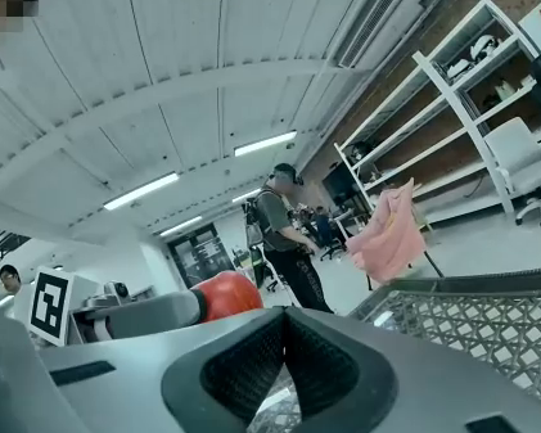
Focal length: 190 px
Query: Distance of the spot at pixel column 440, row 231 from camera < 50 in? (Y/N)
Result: N.
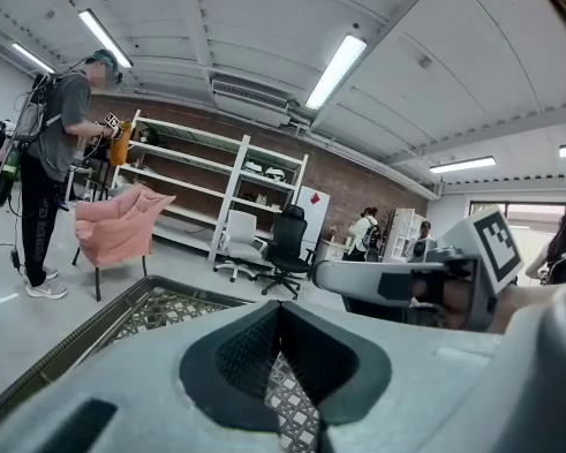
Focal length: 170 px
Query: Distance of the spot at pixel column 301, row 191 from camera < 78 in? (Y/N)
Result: N.
